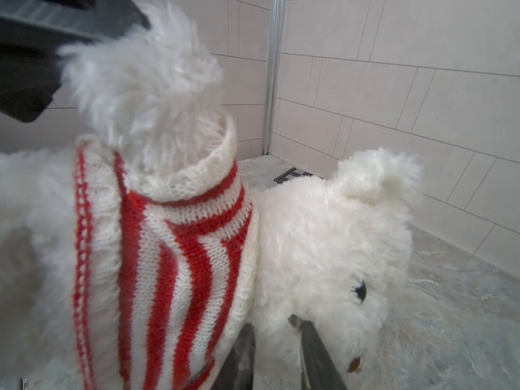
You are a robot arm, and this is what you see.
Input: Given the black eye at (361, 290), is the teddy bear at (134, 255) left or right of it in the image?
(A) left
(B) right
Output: A
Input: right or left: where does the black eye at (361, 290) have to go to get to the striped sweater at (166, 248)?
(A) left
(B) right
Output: A
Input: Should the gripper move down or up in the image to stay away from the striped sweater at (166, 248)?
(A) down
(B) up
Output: A
